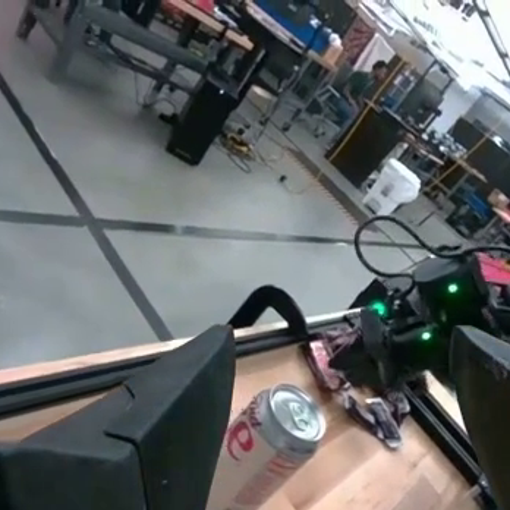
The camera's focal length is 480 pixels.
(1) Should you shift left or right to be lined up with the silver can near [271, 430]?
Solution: Left, no doubt.
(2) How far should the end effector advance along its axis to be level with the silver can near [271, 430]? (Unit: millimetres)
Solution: 196 mm more.
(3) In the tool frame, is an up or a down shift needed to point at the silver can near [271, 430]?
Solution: Move the gripper down.
